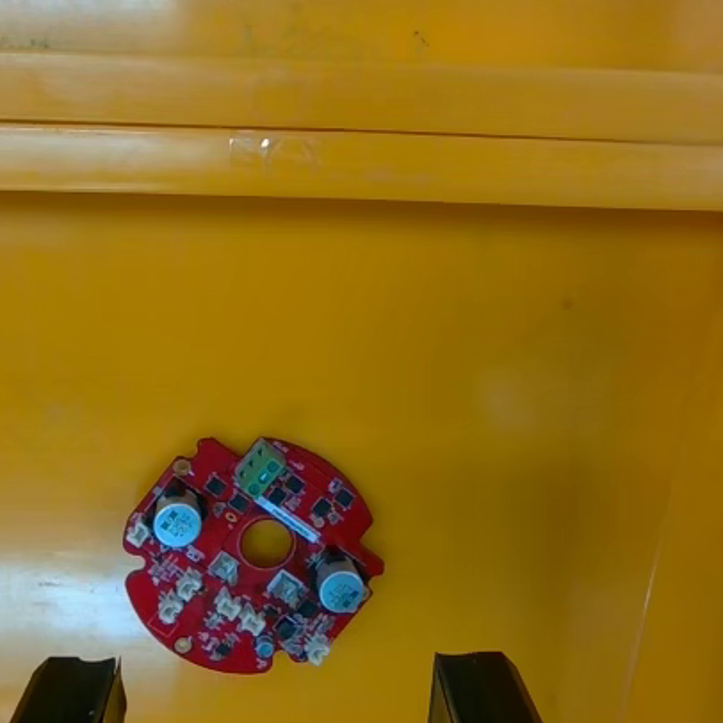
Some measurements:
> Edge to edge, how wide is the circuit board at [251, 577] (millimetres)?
90mm
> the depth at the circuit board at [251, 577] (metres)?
0.25m
